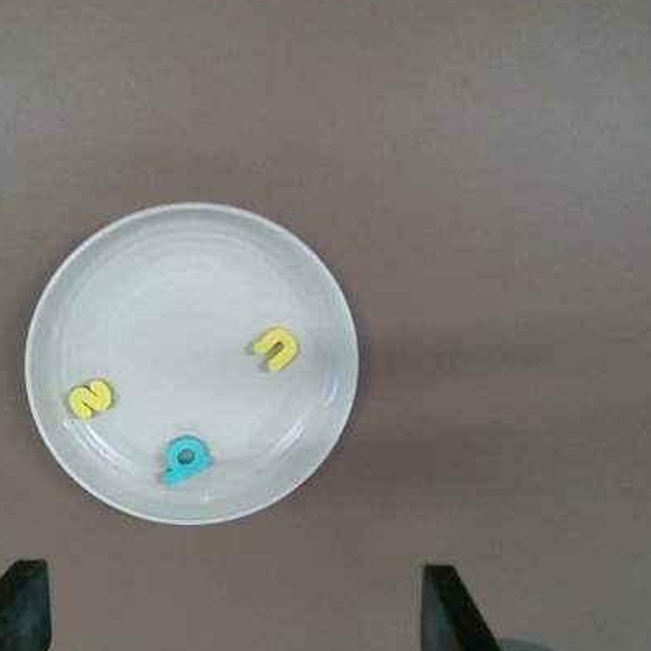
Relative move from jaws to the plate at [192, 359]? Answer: The move is 0.04 m left, 0.02 m up and 0.24 m forward.
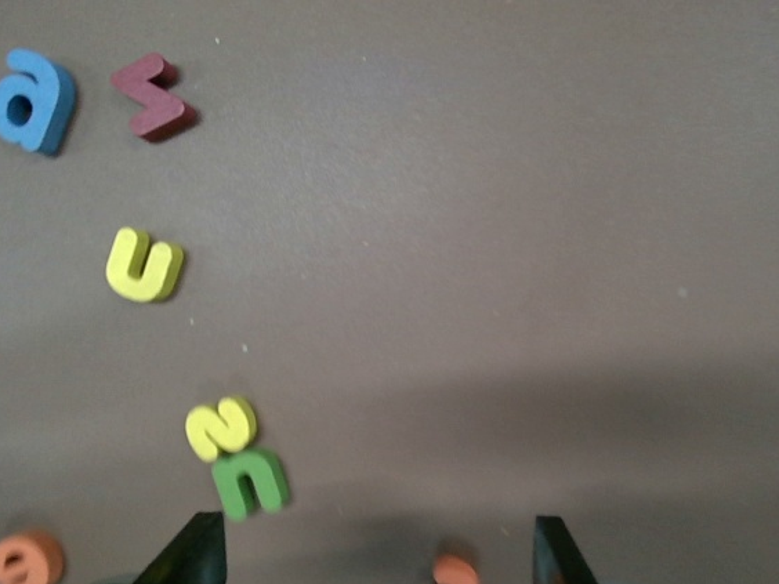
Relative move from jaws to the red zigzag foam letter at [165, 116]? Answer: The move is 0.08 m left, 0.13 m up and 0.04 m forward.
